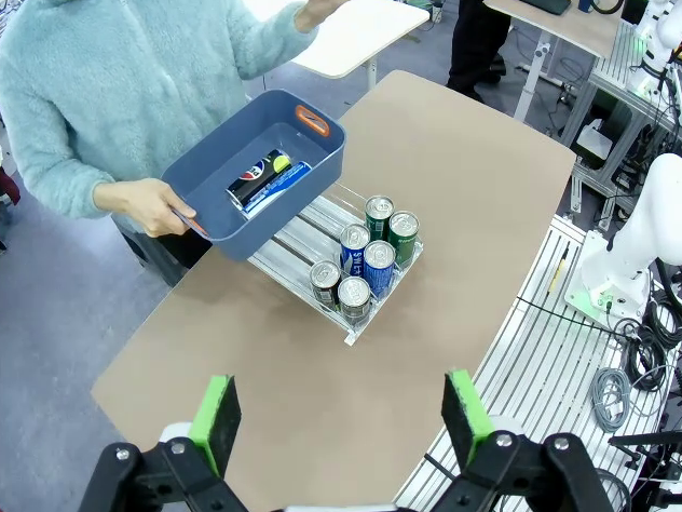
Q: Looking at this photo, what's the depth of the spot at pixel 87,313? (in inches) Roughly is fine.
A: From the viewpoint of this photo, the spot at pixel 87,313 is 67 inches away.
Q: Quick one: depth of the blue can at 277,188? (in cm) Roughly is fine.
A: The blue can at 277,188 is at a depth of 64 centimetres.
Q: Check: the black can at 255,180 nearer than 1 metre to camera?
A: Yes.
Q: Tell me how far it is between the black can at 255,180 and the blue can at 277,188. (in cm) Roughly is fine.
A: distance from the black can at 255,180 to the blue can at 277,188 is roughly 4 centimetres
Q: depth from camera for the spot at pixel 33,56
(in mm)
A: The z-distance from the camera to the spot at pixel 33,56 is 427 millimetres.
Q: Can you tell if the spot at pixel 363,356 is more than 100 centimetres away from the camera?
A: No.
